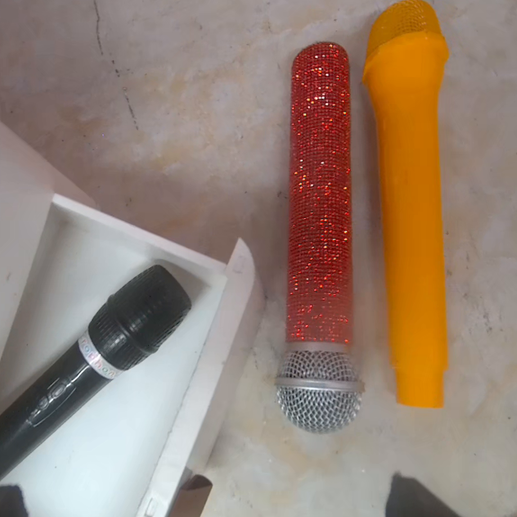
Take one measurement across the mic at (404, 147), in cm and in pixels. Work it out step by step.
True size: about 23.7 cm
Opposite edges: (404, 404), (405, 0)
Size in pixels = sqrt((405 - 404)^2 + (404 - 0)^2) = 404 px
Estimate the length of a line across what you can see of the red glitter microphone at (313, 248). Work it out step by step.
True size: about 23.6 cm
Opposite edges: (305, 48), (321, 432)
Size in pixels = sqrt((321 - 305)^2 + (432 - 48)^2) = 384 px
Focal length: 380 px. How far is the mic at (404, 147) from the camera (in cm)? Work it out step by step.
Distance = focal length * true size / size in pixels = 380 * 23.7 / 404 = 22.3 cm
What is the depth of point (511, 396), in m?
0.229
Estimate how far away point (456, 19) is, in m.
0.279
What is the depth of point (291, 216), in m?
0.248
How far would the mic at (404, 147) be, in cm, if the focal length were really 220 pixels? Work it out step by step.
Distance = focal length * true size / size in pixels = 220 * 23.7 / 404 = 12.9 cm
